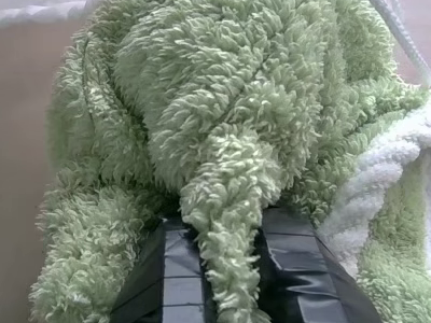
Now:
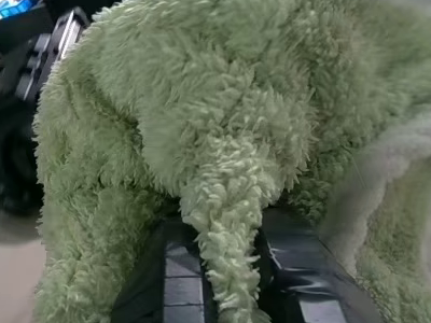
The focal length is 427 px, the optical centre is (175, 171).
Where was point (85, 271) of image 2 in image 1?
moved
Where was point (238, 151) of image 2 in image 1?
moved
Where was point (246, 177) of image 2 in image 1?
moved
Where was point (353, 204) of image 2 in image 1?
moved
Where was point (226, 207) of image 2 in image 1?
moved
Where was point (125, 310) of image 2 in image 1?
on the gripper
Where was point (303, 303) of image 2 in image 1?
on the gripper
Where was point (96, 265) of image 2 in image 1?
moved
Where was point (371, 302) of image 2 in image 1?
on the gripper
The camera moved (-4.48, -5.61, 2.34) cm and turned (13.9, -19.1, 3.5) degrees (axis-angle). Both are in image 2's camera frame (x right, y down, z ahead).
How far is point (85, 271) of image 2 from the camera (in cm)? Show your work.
In image 1: it moved, so can't triangulate
Depth: about 8.3 cm
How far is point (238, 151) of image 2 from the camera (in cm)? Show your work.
In image 1: it moved, so can't triangulate
Depth: about 7.2 cm
